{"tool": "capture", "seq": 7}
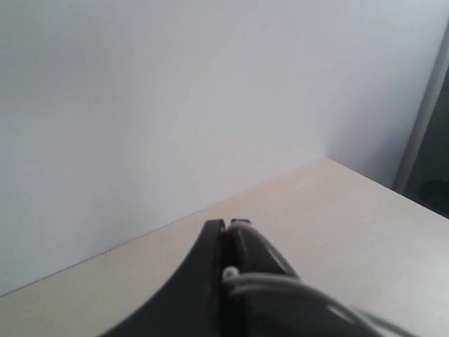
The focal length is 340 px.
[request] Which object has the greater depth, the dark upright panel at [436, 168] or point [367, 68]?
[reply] dark upright panel at [436, 168]
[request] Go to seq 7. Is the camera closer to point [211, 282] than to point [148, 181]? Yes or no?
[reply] yes
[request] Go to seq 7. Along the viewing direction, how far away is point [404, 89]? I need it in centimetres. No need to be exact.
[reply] 112
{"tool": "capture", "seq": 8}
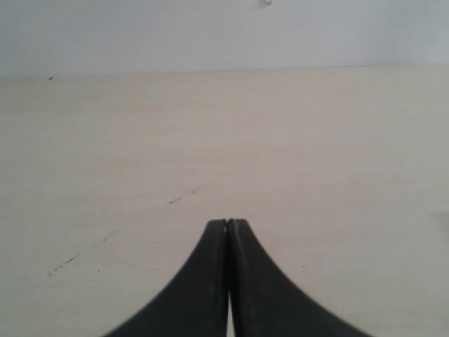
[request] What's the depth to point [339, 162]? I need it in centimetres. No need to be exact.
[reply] 43
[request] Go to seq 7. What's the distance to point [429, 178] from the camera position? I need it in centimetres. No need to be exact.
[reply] 228
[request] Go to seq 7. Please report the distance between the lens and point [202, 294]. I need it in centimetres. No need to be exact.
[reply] 7
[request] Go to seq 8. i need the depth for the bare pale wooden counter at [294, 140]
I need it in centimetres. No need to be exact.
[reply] 47
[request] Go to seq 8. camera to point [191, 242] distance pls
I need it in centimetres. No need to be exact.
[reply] 33
